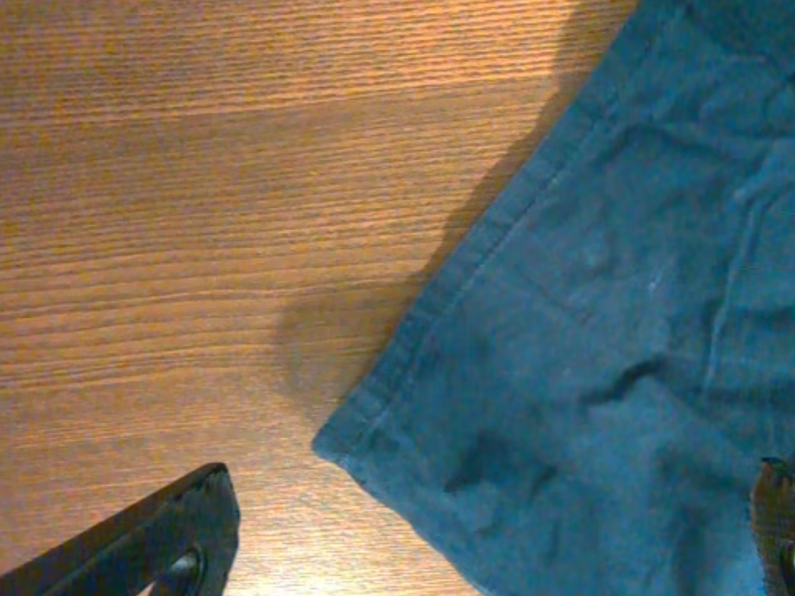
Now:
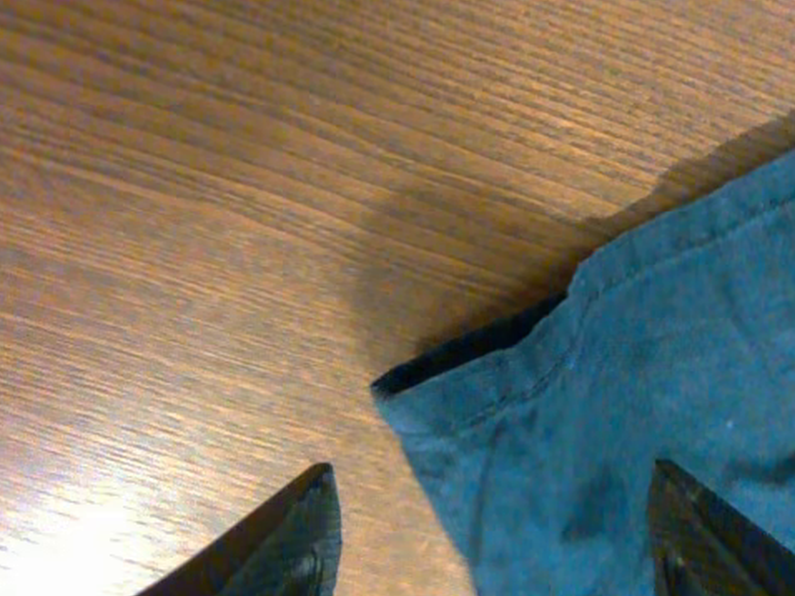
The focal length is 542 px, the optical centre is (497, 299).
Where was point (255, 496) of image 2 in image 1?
[281, 540]
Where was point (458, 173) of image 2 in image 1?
[316, 285]
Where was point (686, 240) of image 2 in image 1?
[471, 264]
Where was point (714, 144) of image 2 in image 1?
[468, 191]
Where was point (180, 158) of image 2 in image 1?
[151, 349]
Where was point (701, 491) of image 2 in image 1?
on the gripper
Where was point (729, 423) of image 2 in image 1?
[567, 371]
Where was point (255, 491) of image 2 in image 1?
[280, 537]
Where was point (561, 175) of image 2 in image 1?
[379, 258]
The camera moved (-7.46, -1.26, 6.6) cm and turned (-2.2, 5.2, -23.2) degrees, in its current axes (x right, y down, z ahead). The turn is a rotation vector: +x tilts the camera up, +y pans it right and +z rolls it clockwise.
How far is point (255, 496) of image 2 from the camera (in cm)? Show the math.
Match in image 1: (281, 540)
Lens distortion: small
With the camera's turn undone = (281, 540) rotated by (2.2, -5.2, 23.2) degrees = (149, 410)
Shift in x = 149 - 255 = -106 px
Pixels from centre = 149 - 497 = -348 px
Depth = (focal length · move right - pixels from centre · move ahead) / shift = (542 · (-7.46) - (-348) · 6.6) / (-106) = (-4043.32 - (-2296.8)) / (-106) = -1746.52 / (-106) = 16.5 cm
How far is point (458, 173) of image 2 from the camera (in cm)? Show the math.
Match in image 1: (316, 285)
Lens distortion: small
With the camera's turn undone = (316, 285) rotated by (2.2, -5.2, 23.2) degrees = (285, 181)
Shift in x = 285 - 458 = -173 px
Pixels from centre = 285 - 497 = -212 px
Depth = (focal length · move right - pixels from centre · move ahead) / shift = (542 · (-7.46) - (-212) · 6.6) / (-173) = (-4043.32 - (-1399.2)) / (-173) = -2644.12 / (-173) = 15.3 cm
